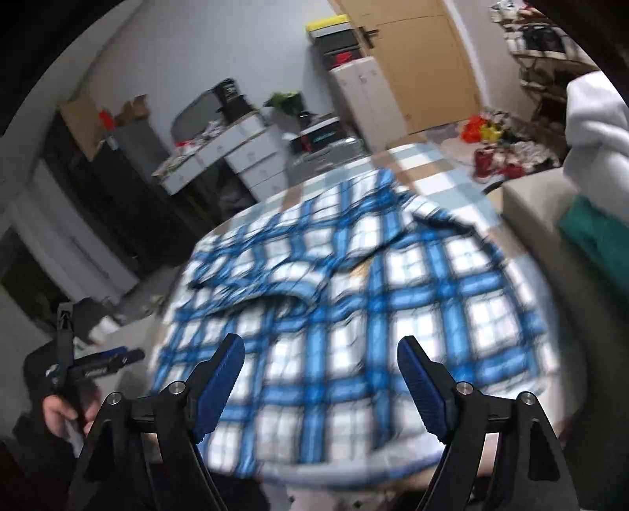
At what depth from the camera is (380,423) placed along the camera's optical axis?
16.6 centimetres

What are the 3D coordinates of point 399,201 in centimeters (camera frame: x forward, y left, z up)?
(31.7, -10.8, 9.8)

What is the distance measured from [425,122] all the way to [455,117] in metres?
0.293

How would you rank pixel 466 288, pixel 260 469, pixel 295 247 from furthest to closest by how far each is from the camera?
pixel 295 247 > pixel 466 288 > pixel 260 469

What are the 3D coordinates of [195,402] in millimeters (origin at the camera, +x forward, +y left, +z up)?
(64, 42, -44)

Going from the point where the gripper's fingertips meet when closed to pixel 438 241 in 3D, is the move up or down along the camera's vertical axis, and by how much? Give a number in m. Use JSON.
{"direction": "up", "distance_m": 0.074}

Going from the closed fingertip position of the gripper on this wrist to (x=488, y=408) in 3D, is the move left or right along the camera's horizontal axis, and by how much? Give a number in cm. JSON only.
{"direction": "right", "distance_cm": 5.3}

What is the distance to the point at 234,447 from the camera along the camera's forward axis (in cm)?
19.5

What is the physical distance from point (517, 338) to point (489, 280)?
73mm

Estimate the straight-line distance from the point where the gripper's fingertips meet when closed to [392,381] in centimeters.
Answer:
10.1

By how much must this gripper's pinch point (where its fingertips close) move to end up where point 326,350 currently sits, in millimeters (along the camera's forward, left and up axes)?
(113, -3, -45)

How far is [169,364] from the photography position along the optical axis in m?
0.340

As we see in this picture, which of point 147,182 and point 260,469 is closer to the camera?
point 260,469

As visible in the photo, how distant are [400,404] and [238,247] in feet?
1.290

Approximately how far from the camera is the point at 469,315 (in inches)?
7.66

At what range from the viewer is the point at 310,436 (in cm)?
18.1

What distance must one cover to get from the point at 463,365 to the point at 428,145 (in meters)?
0.543

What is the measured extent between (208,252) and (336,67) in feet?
4.392

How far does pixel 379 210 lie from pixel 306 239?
4.67 inches

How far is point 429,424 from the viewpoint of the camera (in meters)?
0.068

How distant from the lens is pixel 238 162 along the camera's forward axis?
1449mm

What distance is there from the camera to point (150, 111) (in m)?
1.346

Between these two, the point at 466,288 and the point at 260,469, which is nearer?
the point at 260,469

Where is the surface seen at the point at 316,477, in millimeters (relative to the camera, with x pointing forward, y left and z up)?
(149, 5, -173)

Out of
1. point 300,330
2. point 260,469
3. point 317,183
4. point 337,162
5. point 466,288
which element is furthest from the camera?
point 337,162

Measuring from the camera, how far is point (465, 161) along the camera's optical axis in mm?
1068

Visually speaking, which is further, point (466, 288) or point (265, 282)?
point (265, 282)
